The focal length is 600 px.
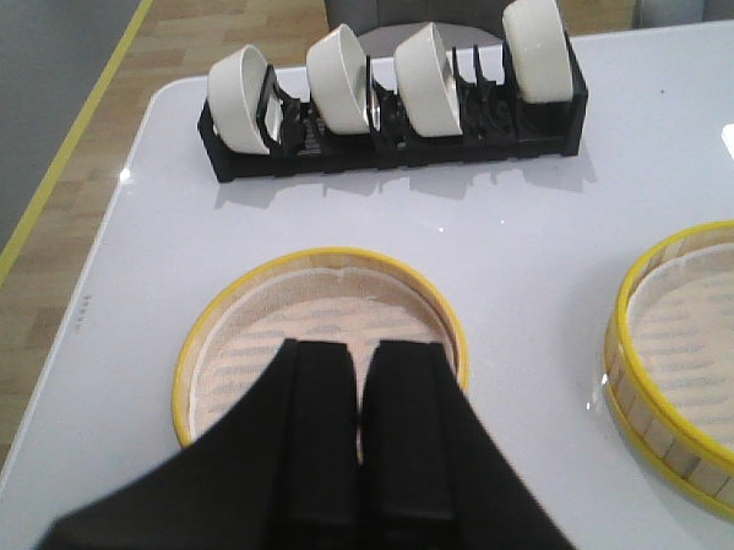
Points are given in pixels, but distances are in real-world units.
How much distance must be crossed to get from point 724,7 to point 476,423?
1023 millimetres

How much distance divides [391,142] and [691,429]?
1.331ft

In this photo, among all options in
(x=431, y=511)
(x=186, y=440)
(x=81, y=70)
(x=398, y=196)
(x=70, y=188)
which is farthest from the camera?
(x=81, y=70)

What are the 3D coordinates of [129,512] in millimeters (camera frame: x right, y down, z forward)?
(-26, 26, 67)

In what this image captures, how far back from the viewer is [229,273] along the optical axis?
0.600 meters

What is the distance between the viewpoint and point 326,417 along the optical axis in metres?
0.091

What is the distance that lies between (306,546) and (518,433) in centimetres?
41.8

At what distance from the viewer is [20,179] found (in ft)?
6.383

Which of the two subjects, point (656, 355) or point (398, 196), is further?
point (398, 196)

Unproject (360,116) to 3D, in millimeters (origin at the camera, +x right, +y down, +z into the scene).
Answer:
(-7, -168, 632)

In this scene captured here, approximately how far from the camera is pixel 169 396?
0.523m

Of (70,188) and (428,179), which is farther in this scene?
(70,188)

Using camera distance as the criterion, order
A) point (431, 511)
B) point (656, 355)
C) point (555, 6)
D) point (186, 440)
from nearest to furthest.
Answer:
point (431, 511), point (186, 440), point (656, 355), point (555, 6)

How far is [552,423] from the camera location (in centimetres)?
46.5

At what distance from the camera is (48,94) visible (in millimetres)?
2136

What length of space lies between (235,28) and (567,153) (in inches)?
91.79

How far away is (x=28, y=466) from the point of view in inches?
19.47

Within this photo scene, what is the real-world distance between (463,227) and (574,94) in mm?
172

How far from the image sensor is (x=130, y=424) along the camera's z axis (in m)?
0.509

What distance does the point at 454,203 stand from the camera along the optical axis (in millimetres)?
624

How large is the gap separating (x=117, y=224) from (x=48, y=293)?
1288 millimetres

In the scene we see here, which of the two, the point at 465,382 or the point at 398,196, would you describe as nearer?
the point at 465,382

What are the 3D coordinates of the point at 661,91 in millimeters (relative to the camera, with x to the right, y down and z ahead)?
(341, -213, 697)
